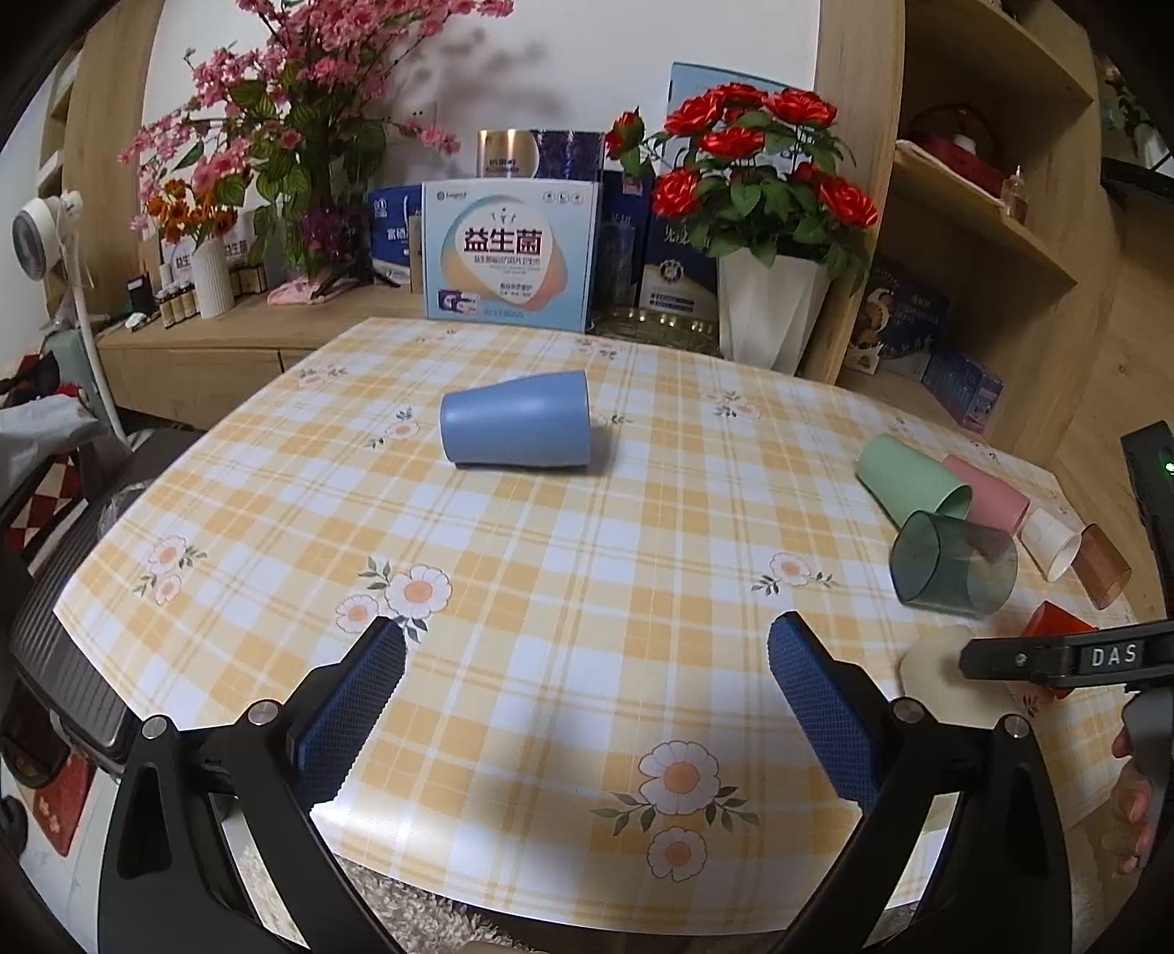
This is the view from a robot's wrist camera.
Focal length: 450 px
Q1. Turning the image 90 degrees clockwise, in which half would the green cup located at (907, 481) land, top or bottom?
A1. bottom

Q2. After a 90-degree clockwise rotation of the image, is the blue cup located at (527, 422) positioned below or above the green cup located at (907, 481)?
A2. above

